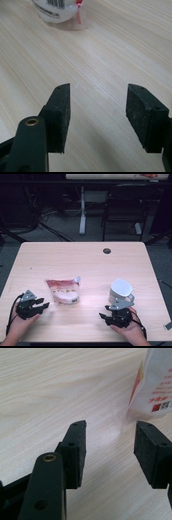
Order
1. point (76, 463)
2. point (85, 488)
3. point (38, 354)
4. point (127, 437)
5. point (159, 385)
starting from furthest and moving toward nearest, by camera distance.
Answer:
point (38, 354), point (127, 437), point (85, 488), point (159, 385), point (76, 463)

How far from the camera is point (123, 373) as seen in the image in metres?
0.191

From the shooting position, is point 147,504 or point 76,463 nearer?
point 76,463

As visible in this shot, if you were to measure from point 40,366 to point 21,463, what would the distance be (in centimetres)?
11.9

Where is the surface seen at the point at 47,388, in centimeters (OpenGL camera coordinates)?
(-4.2, 5.0, -17.6)

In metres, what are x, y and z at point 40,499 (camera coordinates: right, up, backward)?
(-0.015, -0.022, -0.053)

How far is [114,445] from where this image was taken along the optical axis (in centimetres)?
14.4

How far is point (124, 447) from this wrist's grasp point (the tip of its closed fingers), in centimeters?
3.4

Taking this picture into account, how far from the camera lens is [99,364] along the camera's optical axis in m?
0.198

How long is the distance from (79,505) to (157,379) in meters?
0.106

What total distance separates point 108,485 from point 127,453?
0.034 m

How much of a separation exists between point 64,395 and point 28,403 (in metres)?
0.037

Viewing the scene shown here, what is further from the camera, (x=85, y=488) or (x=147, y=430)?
(x=85, y=488)

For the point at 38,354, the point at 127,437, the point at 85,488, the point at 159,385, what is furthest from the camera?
the point at 38,354

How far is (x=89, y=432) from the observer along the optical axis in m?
0.150

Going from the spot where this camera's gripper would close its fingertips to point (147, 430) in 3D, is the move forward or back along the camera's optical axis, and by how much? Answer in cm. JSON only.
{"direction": "back", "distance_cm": 2.1}

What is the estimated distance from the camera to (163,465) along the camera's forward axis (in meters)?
0.076

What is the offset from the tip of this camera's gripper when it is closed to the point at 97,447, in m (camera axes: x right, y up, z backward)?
(-0.010, -0.005, -0.030)

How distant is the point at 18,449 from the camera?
14.1 centimetres

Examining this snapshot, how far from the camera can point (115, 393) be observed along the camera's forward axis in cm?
17.5

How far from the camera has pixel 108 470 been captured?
13.2 centimetres

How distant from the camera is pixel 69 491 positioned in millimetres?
124

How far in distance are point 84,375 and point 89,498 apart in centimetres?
13.8

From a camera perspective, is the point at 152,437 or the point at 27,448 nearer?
the point at 152,437

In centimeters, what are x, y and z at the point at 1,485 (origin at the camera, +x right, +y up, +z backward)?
(-3.1, -1.9, -6.1)

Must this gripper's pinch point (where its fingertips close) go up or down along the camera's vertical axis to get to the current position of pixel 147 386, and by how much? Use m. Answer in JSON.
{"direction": "up", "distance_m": 0.040}

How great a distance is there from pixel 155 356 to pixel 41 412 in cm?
11.6
